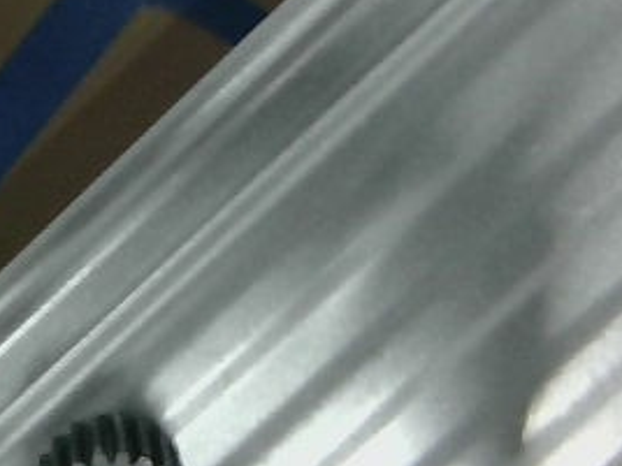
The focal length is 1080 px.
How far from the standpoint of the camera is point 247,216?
151 mm

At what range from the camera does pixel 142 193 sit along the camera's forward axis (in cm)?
14.8

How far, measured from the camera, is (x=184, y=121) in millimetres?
147

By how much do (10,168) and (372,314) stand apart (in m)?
0.055

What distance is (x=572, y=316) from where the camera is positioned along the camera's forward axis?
16.2 cm

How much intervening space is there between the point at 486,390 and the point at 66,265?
6.3 cm

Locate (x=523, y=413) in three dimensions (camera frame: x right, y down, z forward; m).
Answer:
(0.030, 0.026, 0.164)

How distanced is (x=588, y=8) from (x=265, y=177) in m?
0.050

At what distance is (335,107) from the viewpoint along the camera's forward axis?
15.0 centimetres

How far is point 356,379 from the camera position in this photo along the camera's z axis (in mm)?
158

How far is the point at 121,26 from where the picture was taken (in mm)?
145

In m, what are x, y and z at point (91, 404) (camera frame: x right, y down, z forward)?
(-0.031, 0.024, 0.152)

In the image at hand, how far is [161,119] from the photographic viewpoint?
0.147m

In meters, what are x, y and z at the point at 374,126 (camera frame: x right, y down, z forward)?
(0.009, -0.015, 0.152)

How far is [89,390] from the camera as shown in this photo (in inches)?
5.98

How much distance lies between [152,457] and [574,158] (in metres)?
0.072

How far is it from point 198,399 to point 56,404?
2.0 cm
